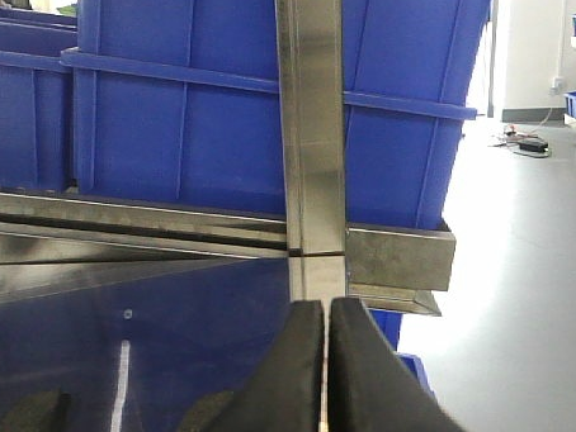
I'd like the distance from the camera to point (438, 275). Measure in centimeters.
72.9 cm
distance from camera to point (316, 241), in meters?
0.667 m
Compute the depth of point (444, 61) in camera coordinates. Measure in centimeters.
69.6 cm
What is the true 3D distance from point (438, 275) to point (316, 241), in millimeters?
164 mm
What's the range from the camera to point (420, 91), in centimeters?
70.7 cm
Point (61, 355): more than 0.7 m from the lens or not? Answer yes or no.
no
